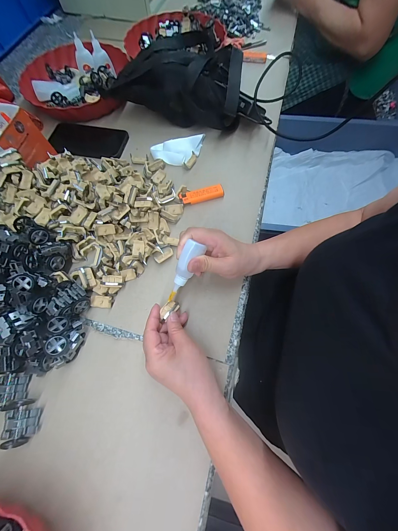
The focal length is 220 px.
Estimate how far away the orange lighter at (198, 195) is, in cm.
41.0
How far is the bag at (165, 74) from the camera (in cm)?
47.2
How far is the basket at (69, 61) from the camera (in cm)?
52.0
